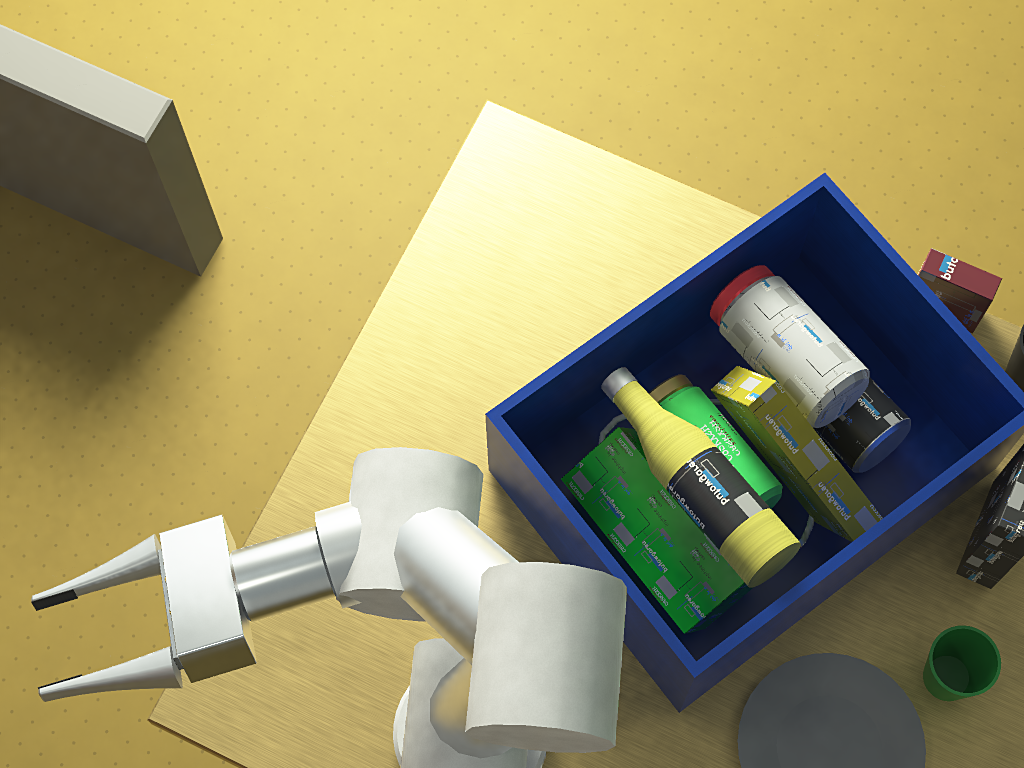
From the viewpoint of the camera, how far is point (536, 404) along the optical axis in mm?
1719

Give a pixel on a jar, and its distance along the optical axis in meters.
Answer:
(789, 345), 1.720 meters

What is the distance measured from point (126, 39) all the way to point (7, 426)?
61.3 centimetres

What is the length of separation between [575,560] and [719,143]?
3.597 feet

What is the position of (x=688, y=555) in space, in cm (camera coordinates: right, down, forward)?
(16.3, 15.8, 171.3)

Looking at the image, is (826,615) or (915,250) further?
(915,250)

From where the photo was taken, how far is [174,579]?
1.527 meters

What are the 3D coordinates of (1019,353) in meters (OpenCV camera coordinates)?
(0.484, -0.029, 1.773)

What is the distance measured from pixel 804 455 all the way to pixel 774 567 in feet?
0.377

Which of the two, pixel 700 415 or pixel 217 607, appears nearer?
pixel 217 607

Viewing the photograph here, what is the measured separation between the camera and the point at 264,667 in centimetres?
176.9

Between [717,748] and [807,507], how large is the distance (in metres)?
0.246

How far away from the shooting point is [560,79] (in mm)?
2710

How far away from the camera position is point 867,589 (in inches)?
70.53

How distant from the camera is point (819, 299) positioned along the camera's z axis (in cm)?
189.2

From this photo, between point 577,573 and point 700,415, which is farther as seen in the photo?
point 700,415

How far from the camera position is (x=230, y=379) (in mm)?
2553

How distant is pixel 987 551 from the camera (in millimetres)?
1704
